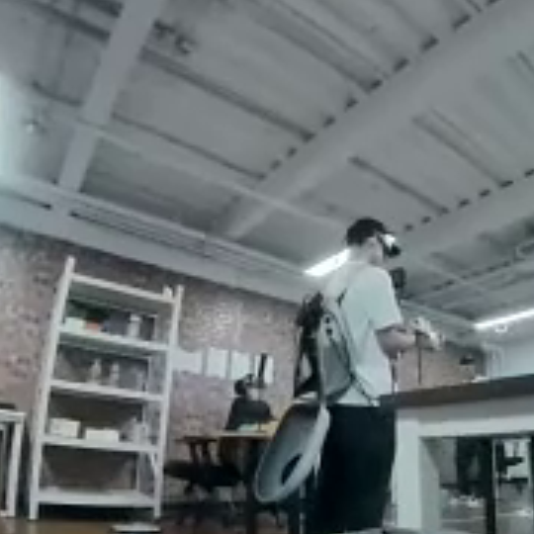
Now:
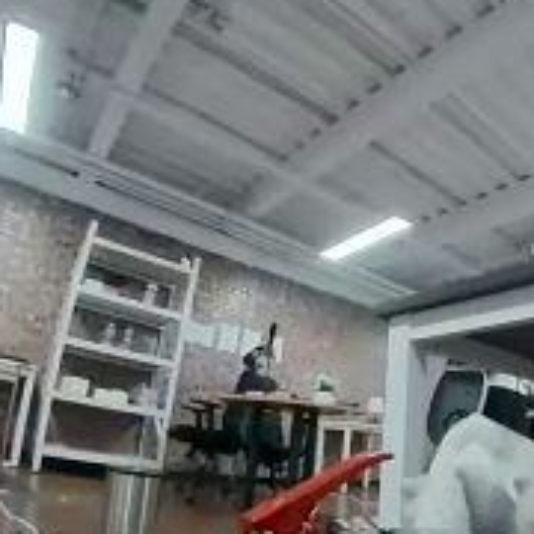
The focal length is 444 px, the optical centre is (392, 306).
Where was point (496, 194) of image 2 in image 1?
[480, 201]
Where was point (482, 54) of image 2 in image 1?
[460, 65]
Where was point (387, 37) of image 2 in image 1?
[360, 51]
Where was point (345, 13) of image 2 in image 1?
[316, 29]
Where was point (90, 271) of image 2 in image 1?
[71, 308]
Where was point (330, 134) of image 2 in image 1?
[307, 152]
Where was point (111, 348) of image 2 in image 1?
[98, 386]
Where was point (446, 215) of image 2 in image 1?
[429, 223]
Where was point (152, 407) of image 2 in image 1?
[146, 443]
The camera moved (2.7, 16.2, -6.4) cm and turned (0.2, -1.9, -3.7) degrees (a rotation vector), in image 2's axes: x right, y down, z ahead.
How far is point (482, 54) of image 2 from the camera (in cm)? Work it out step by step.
In image 1: (460, 65)
Lens distortion: too large to triangulate
Depth by eye: about 253.9 cm
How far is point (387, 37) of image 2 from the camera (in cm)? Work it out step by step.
In image 1: (360, 51)
Lens distortion: too large to triangulate
Depth by eye: about 276.5 cm
